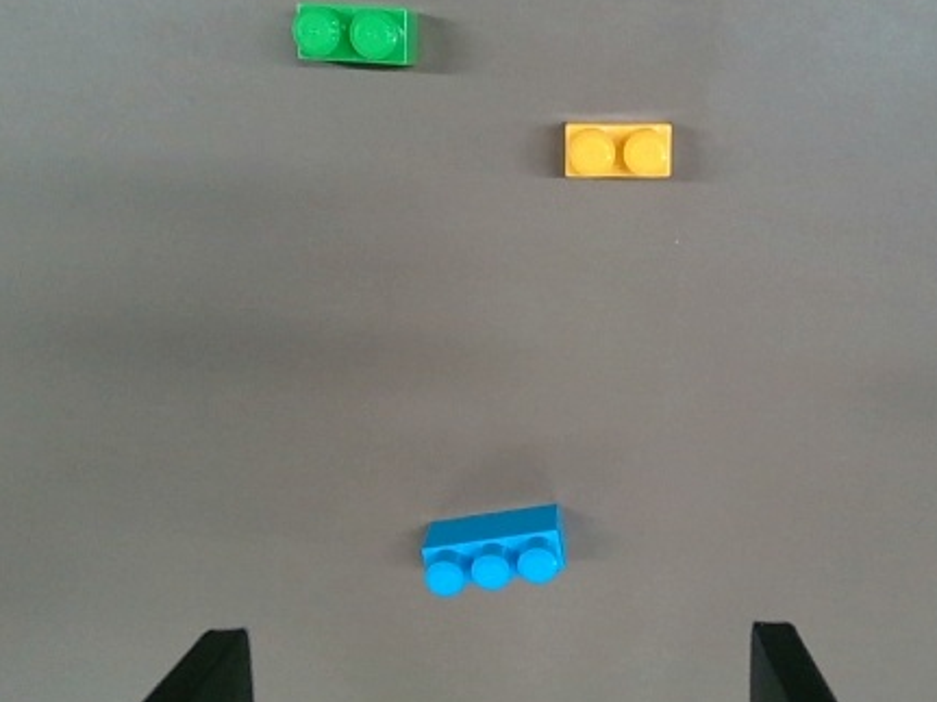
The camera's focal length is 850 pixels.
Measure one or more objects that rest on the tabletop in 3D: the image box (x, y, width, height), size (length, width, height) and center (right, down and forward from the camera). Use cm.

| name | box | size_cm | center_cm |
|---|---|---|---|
| green toy brick | [293, 2, 127, 65] | [6.5, 3.1, 5.2] | [-6.3, -18.4, 49.4] |
| yellow toy brick | [565, 122, 107, 56] | [6.0, 2.9, 4.9] | [8.8, -12.3, 49.8] |
| blue toy brick | [422, 504, 143, 92] | [9.7, 4.0, 4.4] | [1.9, 13.4, 59.7] |

